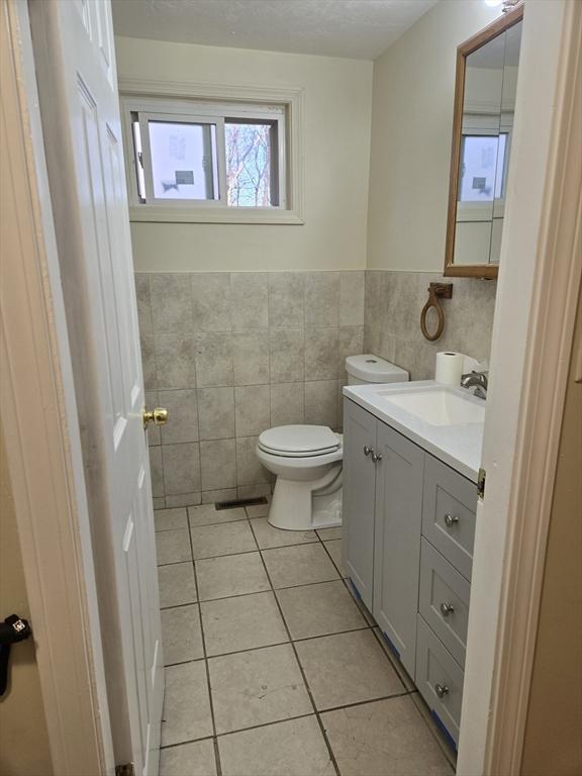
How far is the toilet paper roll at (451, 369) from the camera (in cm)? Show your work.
Edge pixels: (449, 351), (449, 386)
Physical size ≈ 14.0 cm
Size in pixels = 386 - 351 = 35 px
Focal length ≈ 490 px
Depth = focal length × physical size / size in pixels = 490 × 14.0 / 35 = 196.0 cm
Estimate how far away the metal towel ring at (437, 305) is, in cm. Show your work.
Edge pixels: (442, 282), (427, 341)
Physical size ≈ 25.9 cm
Size in pixels = √((442 - 427)² + (341 - 282)²) = 61 px
Depth = focal length × physical size / size in pixels = 490 × 25.9 / 61 = 208.0 cm
